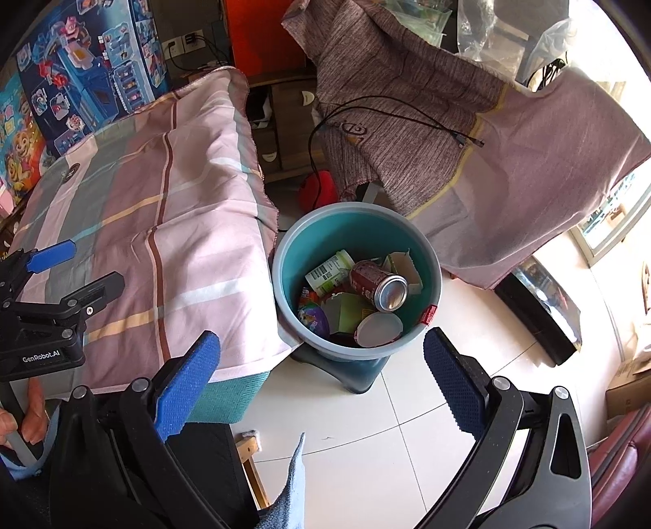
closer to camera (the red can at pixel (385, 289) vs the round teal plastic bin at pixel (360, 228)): The red can.
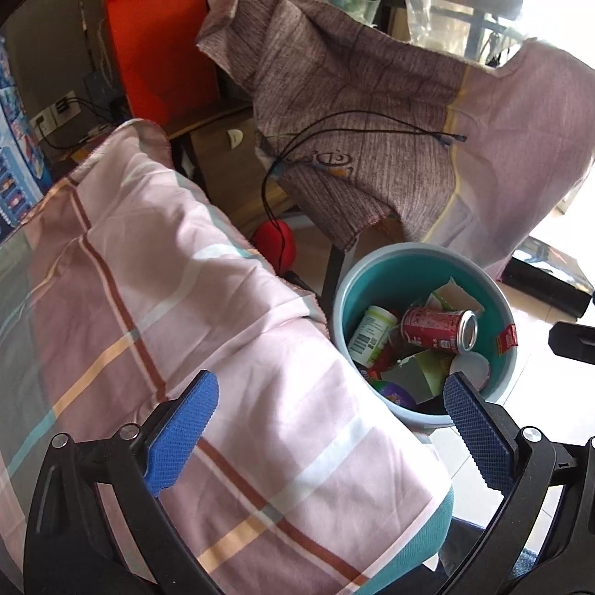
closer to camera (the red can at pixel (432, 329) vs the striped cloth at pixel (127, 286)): The striped cloth.
